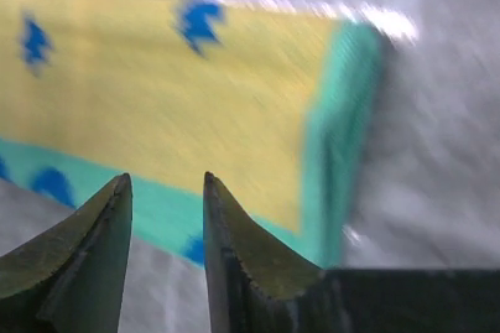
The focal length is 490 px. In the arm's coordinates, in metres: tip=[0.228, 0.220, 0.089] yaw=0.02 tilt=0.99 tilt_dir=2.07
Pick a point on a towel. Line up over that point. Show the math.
Towel: at (87, 87)
Where the gripper would land: (262, 167)
Error right in the image ≈ -0.103 m
Error up in the image ≈ 0.036 m
Image right, in the arm's axes = (cos(yaw), sin(yaw)) = (cos(0.02), sin(0.02)) = (1.000, 0.020)
Image up, in the arm's axes = (-sin(yaw), cos(yaw)) = (-0.020, 1.000)
Move = error right * image right + error up * image up = -0.103 * (1.000, 0.020) + 0.036 * (-0.020, 1.000) = (-0.104, 0.034) m
New position = tip + move = (0.228, 0.220) + (-0.104, 0.034) = (0.124, 0.254) m
Distance to move = sqrt((-0.104)^2 + 0.034^2) = 0.109 m
Lined up before the move (within 0.02 m)? 0.109 >= 0.02, so no
